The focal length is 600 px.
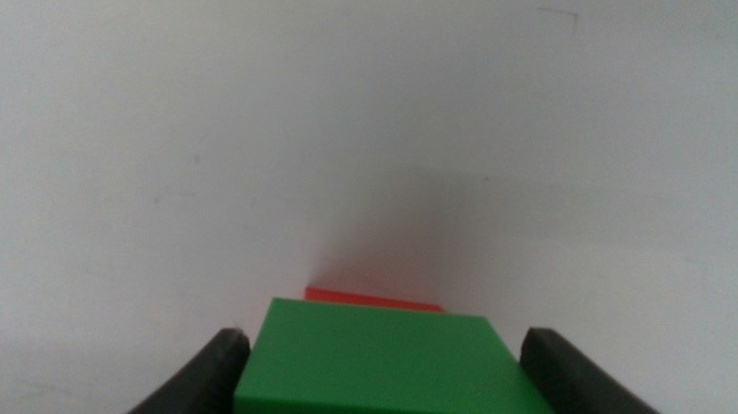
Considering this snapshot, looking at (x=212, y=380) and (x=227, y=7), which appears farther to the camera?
(x=227, y=7)

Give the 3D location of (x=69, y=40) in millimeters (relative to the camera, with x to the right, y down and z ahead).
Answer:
(-104, -58, 206)

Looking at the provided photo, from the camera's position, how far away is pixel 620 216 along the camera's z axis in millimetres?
227

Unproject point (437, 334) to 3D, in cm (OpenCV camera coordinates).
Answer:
(1.5, 2.8, 13.1)

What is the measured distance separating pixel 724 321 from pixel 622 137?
0.255 ft

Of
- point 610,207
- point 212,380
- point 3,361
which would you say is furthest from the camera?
point 610,207

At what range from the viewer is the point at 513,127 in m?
0.224

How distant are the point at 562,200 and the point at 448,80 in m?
0.061

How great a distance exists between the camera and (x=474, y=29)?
22.4cm

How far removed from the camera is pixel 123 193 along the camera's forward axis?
20.5 centimetres

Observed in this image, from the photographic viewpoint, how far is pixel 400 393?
0.321 feet

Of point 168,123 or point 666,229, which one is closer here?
point 168,123

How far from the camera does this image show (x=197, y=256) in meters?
0.207

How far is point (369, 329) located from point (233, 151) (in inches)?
4.17

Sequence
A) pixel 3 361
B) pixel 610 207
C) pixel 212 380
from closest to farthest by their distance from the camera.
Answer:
pixel 212 380
pixel 3 361
pixel 610 207

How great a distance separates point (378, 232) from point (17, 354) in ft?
0.428

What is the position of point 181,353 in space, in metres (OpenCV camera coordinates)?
(-0.065, 0.051, 0.205)

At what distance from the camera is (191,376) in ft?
0.308

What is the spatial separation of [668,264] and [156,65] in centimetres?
19.8

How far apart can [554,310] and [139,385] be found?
149 mm

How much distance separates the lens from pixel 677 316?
22.8 centimetres

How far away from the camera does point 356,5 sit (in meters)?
0.219

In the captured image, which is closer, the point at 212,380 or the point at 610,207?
the point at 212,380
